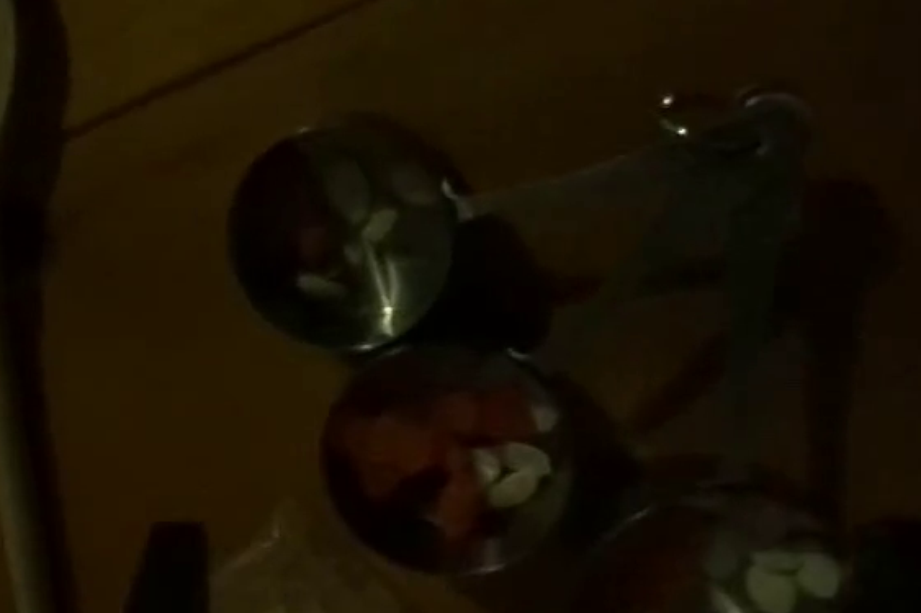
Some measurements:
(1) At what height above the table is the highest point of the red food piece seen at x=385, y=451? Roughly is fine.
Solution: Its top is 3 cm up.
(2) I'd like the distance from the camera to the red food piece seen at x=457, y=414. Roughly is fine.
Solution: Its depth is about 34 cm.
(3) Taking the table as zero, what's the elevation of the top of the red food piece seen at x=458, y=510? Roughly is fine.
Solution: Its top is 2 cm up.
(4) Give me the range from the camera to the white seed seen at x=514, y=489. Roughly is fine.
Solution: I'd estimate 36 cm.
